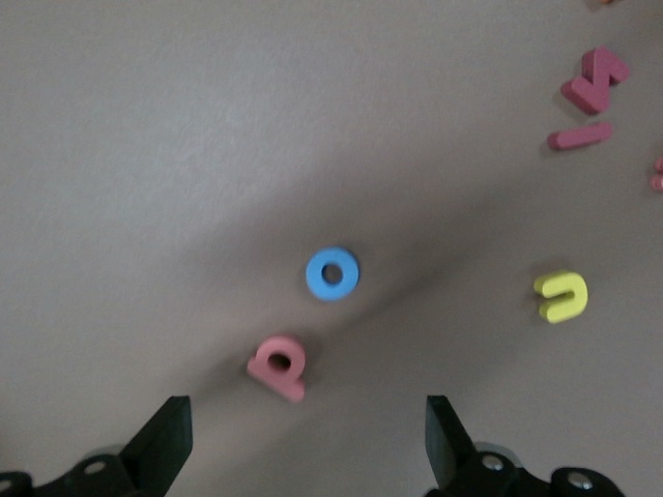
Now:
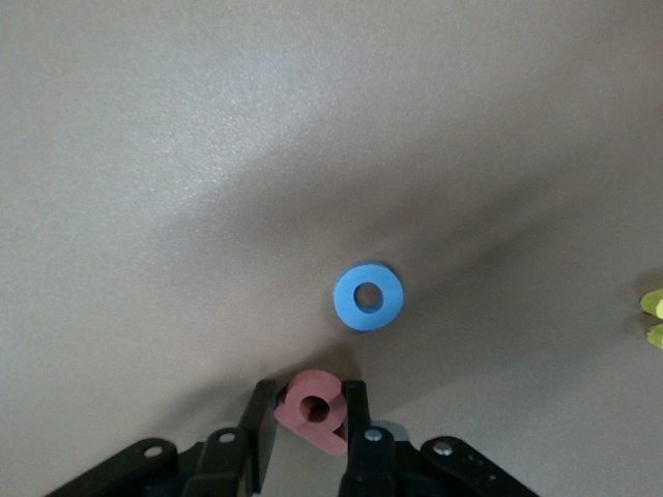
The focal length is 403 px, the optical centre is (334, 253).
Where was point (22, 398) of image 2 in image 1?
[49, 352]
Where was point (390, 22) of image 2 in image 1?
[352, 72]
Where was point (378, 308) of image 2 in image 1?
[339, 283]
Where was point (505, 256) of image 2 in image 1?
[434, 247]
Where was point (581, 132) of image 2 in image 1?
[489, 157]
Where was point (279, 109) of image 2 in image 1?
[268, 130]
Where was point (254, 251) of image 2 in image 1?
[245, 237]
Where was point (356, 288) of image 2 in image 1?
[323, 267]
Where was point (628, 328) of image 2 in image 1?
[526, 304]
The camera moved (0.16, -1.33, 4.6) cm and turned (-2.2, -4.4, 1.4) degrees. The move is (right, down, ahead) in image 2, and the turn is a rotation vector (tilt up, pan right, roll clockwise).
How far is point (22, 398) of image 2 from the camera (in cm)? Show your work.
In image 1: (49, 352)
Lens distortion: small
Corrected for the turn = (49, 352) rotated by (2.2, 4.4, -1.4) degrees = (97, 338)
Parallax in x = 97 - 22 = 75 px
Pixels from centre = 97 - 334 = -237 px
Depth = (focal length * move right - pixels from centre * move ahead) / parallax = (403 * 0.16 - (-237) * 4.6) / 75 = (64.48 - (-1090.2)) / 75 = 1154.68 / 75 = 15.4 cm
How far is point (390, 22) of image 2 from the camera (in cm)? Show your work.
In image 1: (352, 72)
Lens distortion: small
Corrected for the turn = (352, 72) rotated by (2.2, 4.4, -1.4) degrees = (379, 51)
Parallax in y = 51 - 22 = 29 px
Pixels from centre = 51 - 253 = -202 px
Depth = (focal length * move down - pixels from centre * move ahead) / parallax = (403 * (-1.33) - (-202) * 4.6) / 29 = (-535.99 - (-929.2)) / 29 = 393.21 / 29 = 13.6 cm
